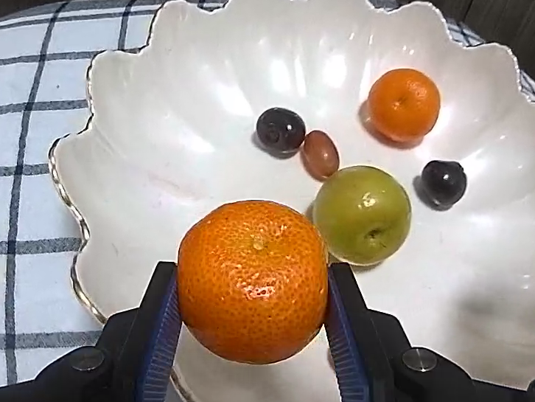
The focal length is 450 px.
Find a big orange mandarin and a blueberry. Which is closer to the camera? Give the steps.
Big orange mandarin: pixel (250, 271), depth: about 10.4 cm
Blueberry: pixel (279, 128), depth: about 25.5 cm
Compare the depths: 10.4 < 25.5
Answer: big orange mandarin
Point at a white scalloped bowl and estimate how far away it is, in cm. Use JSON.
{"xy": [497, 282], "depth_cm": 21.9}
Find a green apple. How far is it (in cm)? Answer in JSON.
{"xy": [361, 212], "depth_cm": 19.8}
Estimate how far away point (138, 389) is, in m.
0.07
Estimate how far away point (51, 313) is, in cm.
19.6
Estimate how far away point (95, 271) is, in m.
0.15
